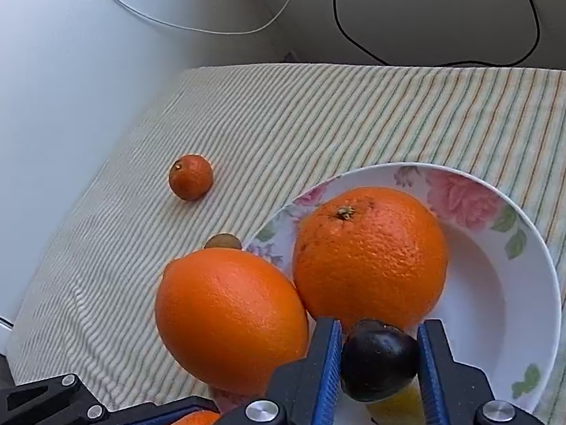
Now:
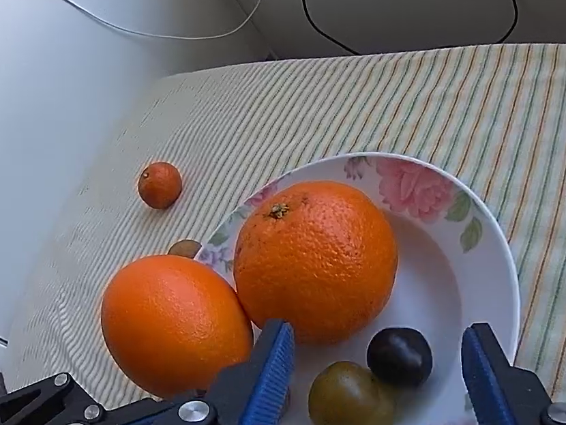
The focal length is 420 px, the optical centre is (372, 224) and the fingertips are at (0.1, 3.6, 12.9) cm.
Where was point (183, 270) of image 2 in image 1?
[244, 263]
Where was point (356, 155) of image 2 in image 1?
[404, 164]
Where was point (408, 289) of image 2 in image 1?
[454, 291]
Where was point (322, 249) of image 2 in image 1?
[391, 251]
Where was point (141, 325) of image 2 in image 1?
[204, 317]
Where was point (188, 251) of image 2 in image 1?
[232, 245]
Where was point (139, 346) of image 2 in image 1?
[198, 338]
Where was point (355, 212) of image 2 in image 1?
[417, 218]
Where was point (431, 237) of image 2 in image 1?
[477, 245]
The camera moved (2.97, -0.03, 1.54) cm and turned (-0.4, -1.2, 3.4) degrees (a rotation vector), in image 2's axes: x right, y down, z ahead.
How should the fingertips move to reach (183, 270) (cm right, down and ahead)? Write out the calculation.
Match in image 1: (244, 263)
Lens distortion: too large to triangulate
Depth: about 15.9 cm
Right of the camera: about -7.8 cm
Down from the camera: about 1.9 cm
From the fingertips = (right, down, depth) - fingertips = (-7.8, 1.9, 15.9) - (0.1, 3.6, 12.9) = (-7.9, -1.7, 3.0) cm
Is that point where the fingertips would close? no
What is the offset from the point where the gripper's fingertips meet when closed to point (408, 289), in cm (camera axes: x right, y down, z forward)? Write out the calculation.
Match in image 1: (454, 291)
Lens distortion: small
Corrected for the turn = (454, 291) rotated by (0.4, 1.2, -3.4) degrees = (467, 283)
Parallax in x = 467 - 408 = 59 px
Pixels from centre = 467 - 372 = 95 px
Depth = (focal length * move right - pixels from centre * move ahead) / parallax = (420 * 2.97 - 95 * 1.54) / 59 = (1247.4 - 146.3) / 59 = 1101.1 / 59 = 18.7 cm
Right of the camera = (x - centre x) * depth / focal length = (408 - 372) * 18.7 / 420 = 1.6 cm
Down from the camera = (y - centre y) * depth / focal length = (289 - 224) * 18.7 / 420 = 2.9 cm
From the fingertips = (right, down, depth) - fingertips = (1.6, 2.9, 18.7) - (0.1, 3.6, 12.9) = (1.5, -0.7, 5.8) cm
Is that point where the fingertips would close? no
